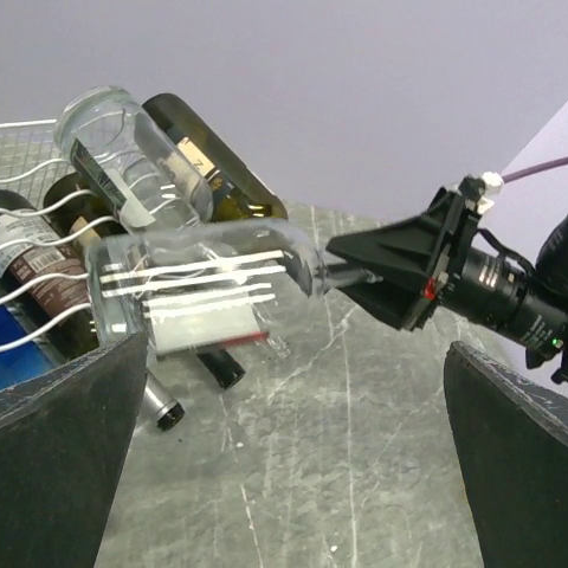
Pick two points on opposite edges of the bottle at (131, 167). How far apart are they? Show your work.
Physical span ≈ 9.0 cm
Endpoints: (99, 196), (166, 137)
Span in pixels = √((166 - 99)² + (196 - 137)²) = 89 px
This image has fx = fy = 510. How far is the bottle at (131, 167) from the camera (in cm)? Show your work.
Distance from the camera = focal length · physical span / span in pixels = 510 · 9.0 / 89 = 51.6 cm
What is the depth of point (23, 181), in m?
0.609
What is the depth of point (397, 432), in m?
0.678
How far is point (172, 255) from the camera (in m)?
0.357
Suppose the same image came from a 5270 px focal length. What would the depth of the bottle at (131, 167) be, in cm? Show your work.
Distance from the camera = focal length · physical span / span in pixels = 5270 · 9.0 / 89 = 532.9 cm
